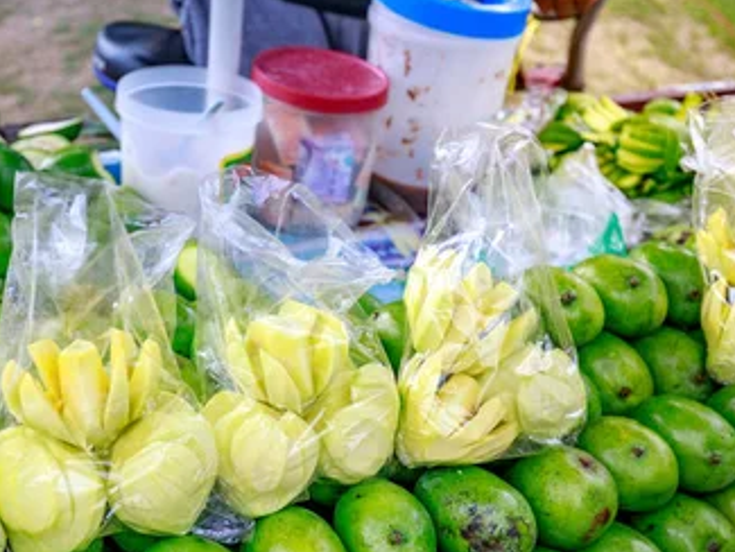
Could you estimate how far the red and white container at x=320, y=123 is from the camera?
Around 112.8cm.

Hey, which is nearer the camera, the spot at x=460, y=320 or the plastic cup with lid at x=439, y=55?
The spot at x=460, y=320.

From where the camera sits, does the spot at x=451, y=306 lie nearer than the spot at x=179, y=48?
Yes.

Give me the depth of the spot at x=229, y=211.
Around 86.4cm.

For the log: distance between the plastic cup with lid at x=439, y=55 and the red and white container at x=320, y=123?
Around 13.9cm.

